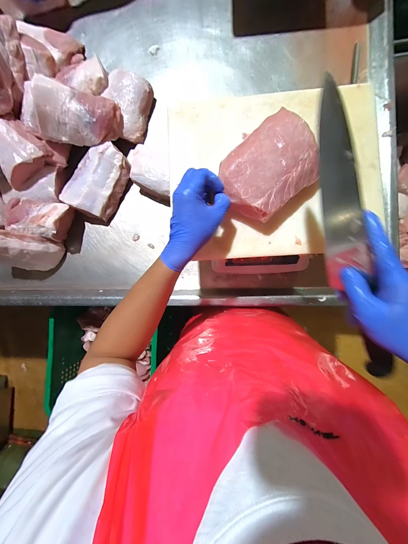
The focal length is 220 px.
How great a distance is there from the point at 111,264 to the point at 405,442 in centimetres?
61.8

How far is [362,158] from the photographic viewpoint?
0.389 m

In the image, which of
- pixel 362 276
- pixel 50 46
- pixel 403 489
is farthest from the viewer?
pixel 50 46

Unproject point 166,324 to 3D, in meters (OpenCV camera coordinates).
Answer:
(-0.145, 0.202, 0.840)

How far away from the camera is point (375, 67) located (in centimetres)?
53.7

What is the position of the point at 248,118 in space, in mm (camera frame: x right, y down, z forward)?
(83, -284, 405)

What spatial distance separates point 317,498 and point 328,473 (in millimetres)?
21

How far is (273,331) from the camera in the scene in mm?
372

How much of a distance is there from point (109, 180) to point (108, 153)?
6.1cm

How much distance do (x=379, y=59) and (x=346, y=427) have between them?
80.0 cm

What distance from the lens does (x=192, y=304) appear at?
55.6cm

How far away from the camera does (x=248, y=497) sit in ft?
0.442

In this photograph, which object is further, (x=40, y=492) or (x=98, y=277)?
(x=98, y=277)

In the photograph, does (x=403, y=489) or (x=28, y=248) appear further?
(x=28, y=248)

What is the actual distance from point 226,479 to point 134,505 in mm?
62

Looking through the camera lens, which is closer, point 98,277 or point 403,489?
point 403,489

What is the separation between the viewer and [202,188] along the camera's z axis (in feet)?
1.041

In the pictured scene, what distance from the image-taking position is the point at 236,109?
40.7cm

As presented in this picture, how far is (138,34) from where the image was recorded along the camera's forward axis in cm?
59.4

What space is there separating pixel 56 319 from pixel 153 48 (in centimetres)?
82.9

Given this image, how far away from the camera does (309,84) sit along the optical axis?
559 mm

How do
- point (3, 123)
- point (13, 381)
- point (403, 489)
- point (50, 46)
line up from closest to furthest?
point (403, 489), point (3, 123), point (50, 46), point (13, 381)

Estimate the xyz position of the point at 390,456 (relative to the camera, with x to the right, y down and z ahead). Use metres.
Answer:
(0.147, 0.145, 0.172)
